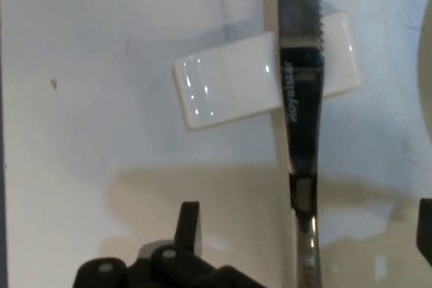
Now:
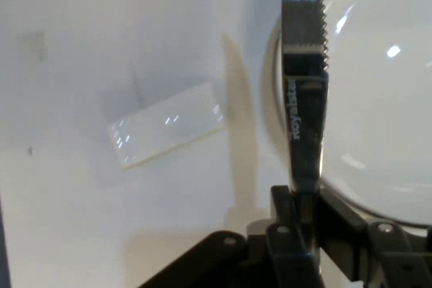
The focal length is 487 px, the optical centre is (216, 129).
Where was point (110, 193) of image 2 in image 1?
[162, 162]
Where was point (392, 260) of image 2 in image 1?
on the gripper
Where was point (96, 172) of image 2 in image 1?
[146, 129]
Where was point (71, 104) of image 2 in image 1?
[121, 24]
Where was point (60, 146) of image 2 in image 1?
[98, 84]
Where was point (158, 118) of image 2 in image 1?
[251, 61]
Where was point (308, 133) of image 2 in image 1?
moved
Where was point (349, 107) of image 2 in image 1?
out of view
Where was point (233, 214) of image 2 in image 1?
[343, 220]
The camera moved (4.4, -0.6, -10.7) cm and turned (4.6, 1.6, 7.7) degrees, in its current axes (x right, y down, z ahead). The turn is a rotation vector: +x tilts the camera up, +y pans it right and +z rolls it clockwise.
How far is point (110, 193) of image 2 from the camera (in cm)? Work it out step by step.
In image 1: (162, 162)
Lens distortion: small
Without the rotation = (162, 162) rotated by (-4.6, -1.6, -7.7) degrees = (155, 210)
Parallax in x = 155 - 110 = 45 px
Pixels from centre = 155 - 216 = -61 px
Depth = (focal length * move right - pixels from centre * move ahead) / parallax = (487 * 4.4 - (-61) * (-10.7)) / 45 = (2142.8 - 652.7) / 45 = 1490.1 / 45 = 33.1 cm
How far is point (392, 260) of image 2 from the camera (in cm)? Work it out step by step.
In image 1: it moves with the camera, so can't triangulate
Depth by eye ~ 11.2 cm
